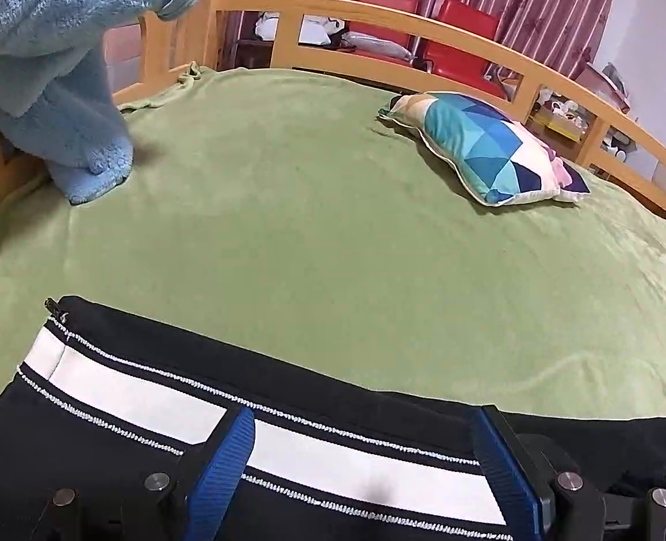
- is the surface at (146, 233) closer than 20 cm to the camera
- No
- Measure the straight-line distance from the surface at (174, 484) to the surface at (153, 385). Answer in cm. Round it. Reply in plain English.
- A straight line from the surface at (174, 484) to the surface at (153, 385) would be 14 cm long.
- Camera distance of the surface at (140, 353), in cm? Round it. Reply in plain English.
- The distance from the camera to the surface at (140, 353) comes out to 19 cm.
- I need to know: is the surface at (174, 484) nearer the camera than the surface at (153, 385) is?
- Yes
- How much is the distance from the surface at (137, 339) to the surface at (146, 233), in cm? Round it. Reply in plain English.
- The distance of the surface at (137, 339) from the surface at (146, 233) is about 16 cm.
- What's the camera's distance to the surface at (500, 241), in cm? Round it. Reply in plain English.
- Seen from the camera, the surface at (500, 241) lies at a depth of 43 cm.
